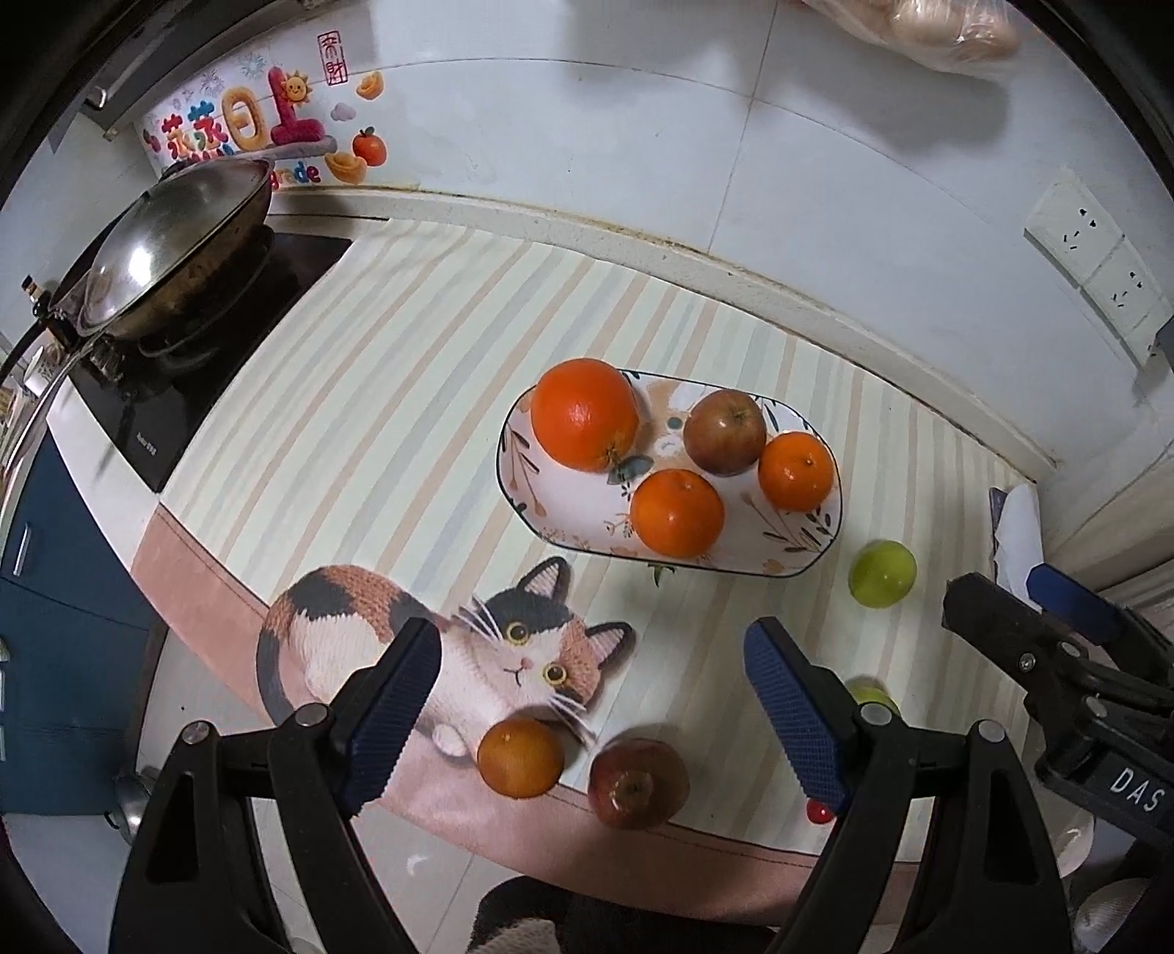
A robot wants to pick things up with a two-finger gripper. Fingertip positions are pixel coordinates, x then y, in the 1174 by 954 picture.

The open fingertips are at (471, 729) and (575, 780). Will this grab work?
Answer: Yes

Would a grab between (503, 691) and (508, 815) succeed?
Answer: Yes

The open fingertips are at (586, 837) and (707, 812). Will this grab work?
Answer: No

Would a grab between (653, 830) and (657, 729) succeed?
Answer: Yes

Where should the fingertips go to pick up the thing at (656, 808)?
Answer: [[579, 815], [690, 746]]

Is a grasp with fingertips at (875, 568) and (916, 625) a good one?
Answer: No

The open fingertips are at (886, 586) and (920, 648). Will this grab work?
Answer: No

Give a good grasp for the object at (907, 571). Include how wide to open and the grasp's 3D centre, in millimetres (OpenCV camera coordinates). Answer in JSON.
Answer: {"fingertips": [[862, 538], [888, 620]], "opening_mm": 72, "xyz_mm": [233, 67, 310]}

